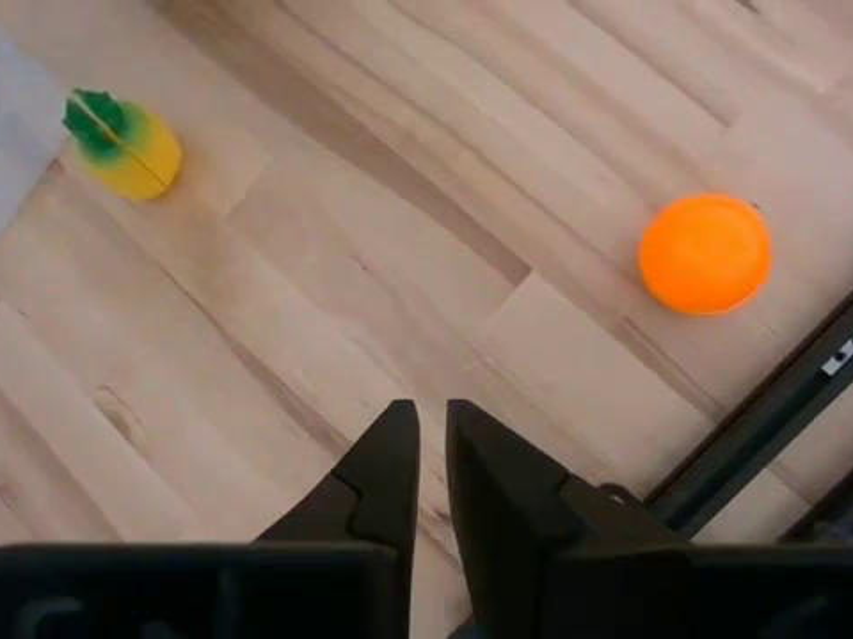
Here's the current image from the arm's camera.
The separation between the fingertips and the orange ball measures 195 mm.
